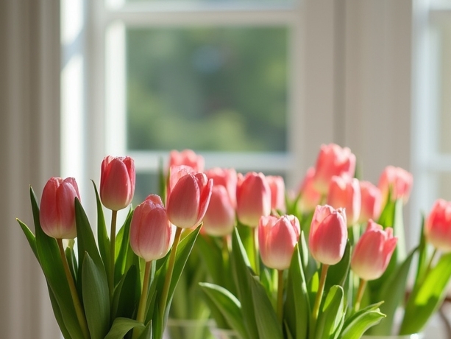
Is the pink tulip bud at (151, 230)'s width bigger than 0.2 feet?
no
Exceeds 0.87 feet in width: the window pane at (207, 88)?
yes
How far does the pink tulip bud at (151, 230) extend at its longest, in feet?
Best guess, 0.2 feet.
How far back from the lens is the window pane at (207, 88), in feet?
11.1 feet.
